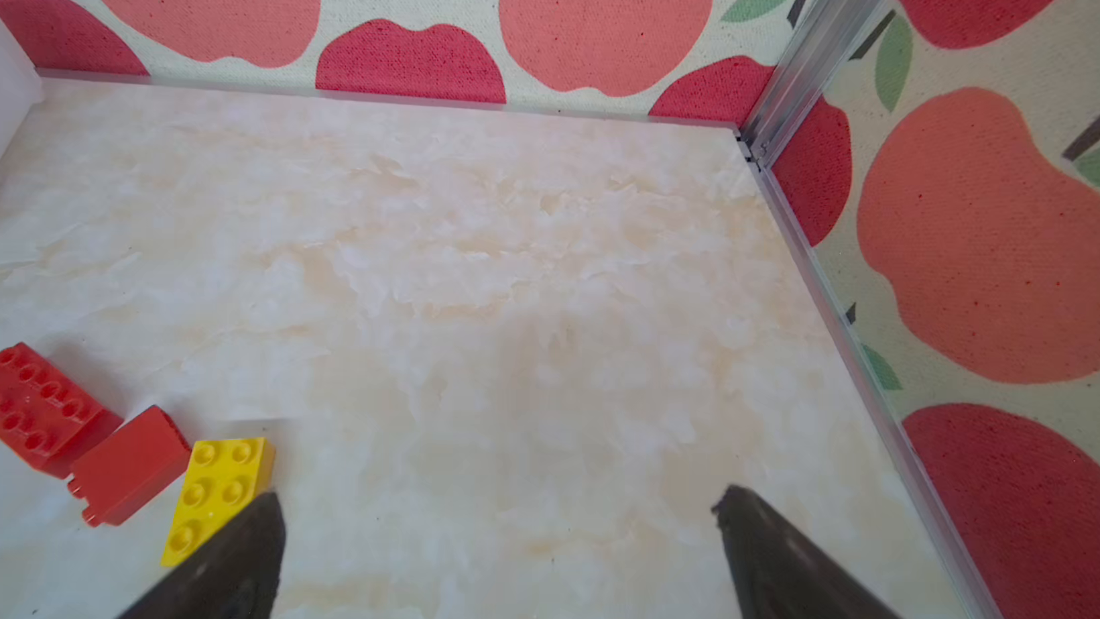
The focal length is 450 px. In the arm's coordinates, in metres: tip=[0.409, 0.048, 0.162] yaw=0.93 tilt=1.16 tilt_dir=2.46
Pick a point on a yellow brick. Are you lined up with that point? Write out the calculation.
Yellow brick: pixel (218, 494)
Going straight down, the gripper lands at: (464, 600)
Offset right in the picture: about -0.114 m
Offset up in the picture: about 0.032 m
Picture right, in the arm's axes = (cos(yaw), sin(yaw)) = (cos(0.93), sin(0.93)) = (0.598, 0.802)
Picture up, in the arm's axes = (-sin(yaw), cos(yaw)) = (-0.802, 0.598)
Move = offset right * picture right + offset up * picture up = -0.114 * (0.598, 0.802) + 0.032 * (-0.802, 0.598) = (-0.094, -0.072) m
Goal = tip + move = (0.409, 0.048) + (-0.094, -0.072) = (0.315, -0.024) m
Length of the move = sqrt((-0.094)^2 + (-0.072)^2) = 0.118 m
Lined up (within 0.02 m)? 0.118 >= 0.02, so no
